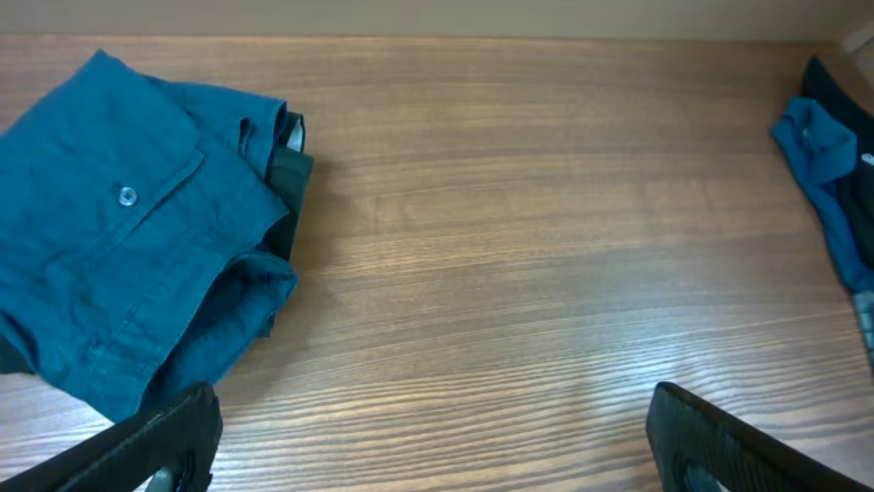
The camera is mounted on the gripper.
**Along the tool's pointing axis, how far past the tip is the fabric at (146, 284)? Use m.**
0.223 metres in the pointing direction.

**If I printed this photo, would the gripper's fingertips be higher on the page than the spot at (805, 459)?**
Yes.

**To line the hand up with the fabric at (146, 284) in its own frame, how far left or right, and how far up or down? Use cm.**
Move the gripper 22.6 centimetres to the left and 10.5 centimetres down.

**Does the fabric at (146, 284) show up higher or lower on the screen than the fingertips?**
The fabric at (146, 284) is higher in the image.

